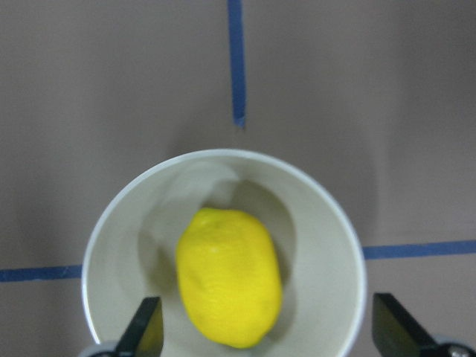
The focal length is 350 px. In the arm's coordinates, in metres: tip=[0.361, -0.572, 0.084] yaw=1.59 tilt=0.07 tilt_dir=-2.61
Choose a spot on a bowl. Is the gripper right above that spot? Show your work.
Bowl: at (129, 256)
Spot straight below the gripper: (262, 276)
Offset right in the picture ≈ -0.085 m
Offset up in the picture ≈ 0.006 m
Picture right, in the arm's axes = (cos(yaw), sin(yaw)) = (cos(1.59), sin(1.59)) = (-0.019, 1.000)
Picture up, in the arm's axes = (-sin(yaw), cos(yaw)) = (-1.000, -0.019)
Move = offset right · picture right + offset up · picture up = -0.085 · (-0.019, 1.000) + 0.006 · (-1.000, -0.019) = (-0.004, -0.085) m
New position = tip + move = (0.361, -0.572) + (-0.004, -0.085) = (0.357, -0.657) m
Distance to move = √((-0.004)² + (-0.085)²) = 0.085 m
Lined up (within 0.02 m)? 0.085 ≥ 0.02, so no
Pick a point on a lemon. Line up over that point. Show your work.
Lemon: at (225, 258)
Spot straight below the gripper: (262, 276)
Offset right in the picture ≈ -0.021 m
Offset up in the picture ≈ 0.011 m
Picture right, in the arm's axes = (cos(yaw), sin(yaw)) = (cos(1.59), sin(1.59)) = (-0.019, 1.000)
Picture up, in the arm's axes = (-sin(yaw), cos(yaw)) = (-1.000, -0.019)
Move = offset right · picture right + offset up · picture up = -0.021 · (-0.019, 1.000) + 0.011 · (-1.000, -0.019) = (-0.011, -0.021) m
New position = tip + move = (0.361, -0.572) + (-0.011, -0.021) = (0.350, -0.593) m
Distance to move = √((-0.011)² + (-0.021)²) = 0.024 m
Lined up before the move (within 0.02 m)? 0.024 ≥ 0.02, so no
